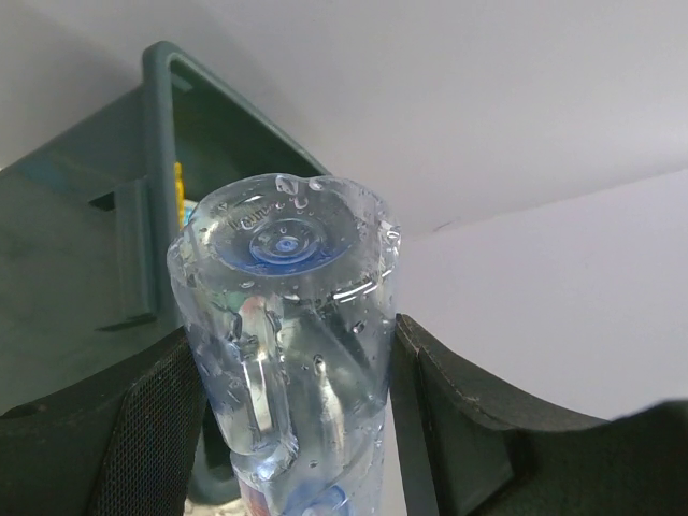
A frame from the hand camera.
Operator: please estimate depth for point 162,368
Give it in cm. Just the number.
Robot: 9.5
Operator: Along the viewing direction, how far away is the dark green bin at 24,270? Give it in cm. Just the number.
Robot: 29.9
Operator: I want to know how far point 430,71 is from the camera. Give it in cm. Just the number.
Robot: 46.2
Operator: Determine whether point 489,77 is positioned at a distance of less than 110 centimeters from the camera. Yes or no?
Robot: yes
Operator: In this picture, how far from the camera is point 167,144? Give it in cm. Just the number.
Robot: 25.5
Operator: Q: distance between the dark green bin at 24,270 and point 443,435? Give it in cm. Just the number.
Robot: 31.8
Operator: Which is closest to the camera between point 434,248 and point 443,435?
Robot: point 443,435
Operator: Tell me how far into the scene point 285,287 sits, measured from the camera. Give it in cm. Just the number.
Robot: 11.8
